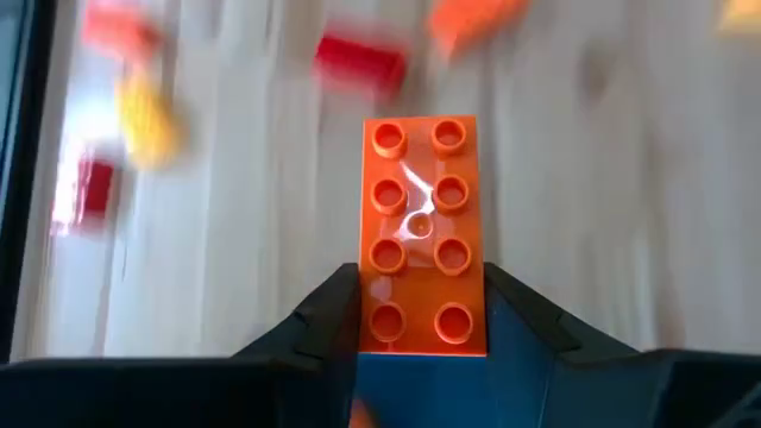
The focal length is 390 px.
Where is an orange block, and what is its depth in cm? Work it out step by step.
Position in the image: (421, 253)
Edges: (420, 118), (423, 353)
Apparent span = sqrt((423 - 420)**2 + (353 - 118)**2) = 235 px
Actual span ~ 6.1 cm
Distance from the camera = focal length * actual span / apparent span = 390 * 6.1 / 235 = 10.1 cm
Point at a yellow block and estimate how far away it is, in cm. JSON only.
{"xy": [149, 124], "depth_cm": 30.3}
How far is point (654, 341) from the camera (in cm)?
22.7
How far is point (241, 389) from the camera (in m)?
0.035
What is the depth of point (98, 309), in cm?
31.2
